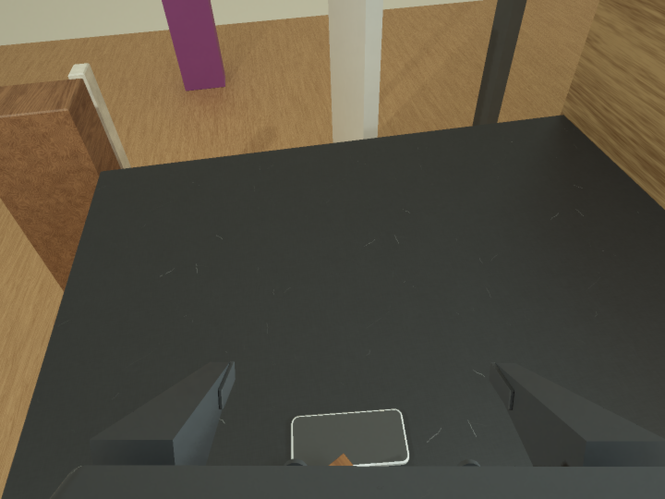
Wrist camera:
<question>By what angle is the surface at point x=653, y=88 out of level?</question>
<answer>approximately 90 deg</answer>
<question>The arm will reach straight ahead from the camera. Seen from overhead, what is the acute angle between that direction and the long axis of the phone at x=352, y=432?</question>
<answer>approximately 88 deg</answer>
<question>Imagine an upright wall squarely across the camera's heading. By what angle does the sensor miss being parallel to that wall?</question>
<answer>approximately 45 deg</answer>
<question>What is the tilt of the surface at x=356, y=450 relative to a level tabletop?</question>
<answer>approximately 0 deg</answer>
